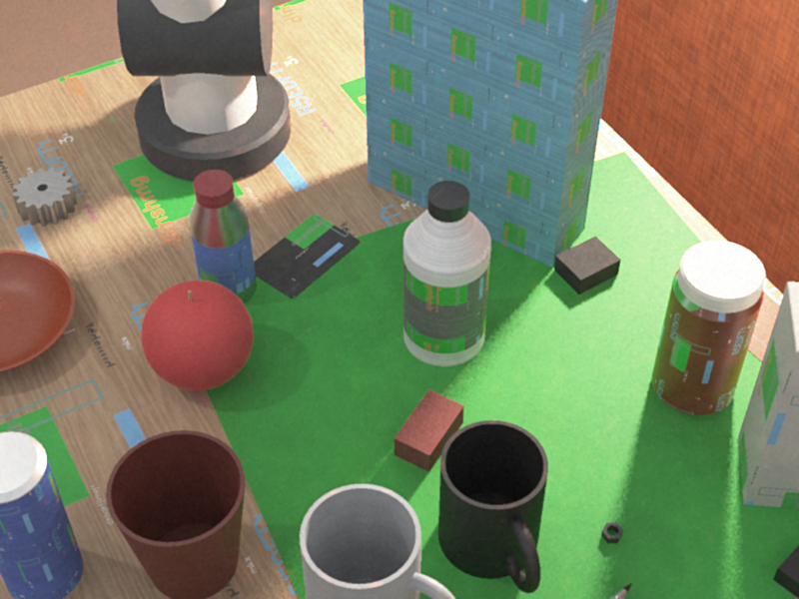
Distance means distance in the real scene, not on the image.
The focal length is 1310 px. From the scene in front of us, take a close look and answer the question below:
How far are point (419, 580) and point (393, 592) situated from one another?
0.018m

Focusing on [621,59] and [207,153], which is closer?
[207,153]

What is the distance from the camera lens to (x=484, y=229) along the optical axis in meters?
0.963

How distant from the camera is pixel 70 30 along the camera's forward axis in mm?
2523

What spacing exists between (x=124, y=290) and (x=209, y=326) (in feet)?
0.504

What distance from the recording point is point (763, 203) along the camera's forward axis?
1421mm

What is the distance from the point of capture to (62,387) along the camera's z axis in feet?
3.310

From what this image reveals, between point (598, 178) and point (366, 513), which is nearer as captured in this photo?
point (366, 513)

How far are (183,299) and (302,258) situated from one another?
159mm

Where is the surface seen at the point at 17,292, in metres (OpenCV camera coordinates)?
(-0.313, -0.006, 1.069)

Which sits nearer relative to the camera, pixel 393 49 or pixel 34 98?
pixel 393 49

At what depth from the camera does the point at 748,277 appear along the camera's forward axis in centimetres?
90.2

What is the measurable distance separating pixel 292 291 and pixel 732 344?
35.9 centimetres

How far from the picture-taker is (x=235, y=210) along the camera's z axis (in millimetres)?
1002

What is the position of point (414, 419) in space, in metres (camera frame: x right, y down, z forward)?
(0.011, 0.088, 0.960)

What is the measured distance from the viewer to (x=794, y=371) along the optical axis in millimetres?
821

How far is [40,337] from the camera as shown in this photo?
3.398 ft
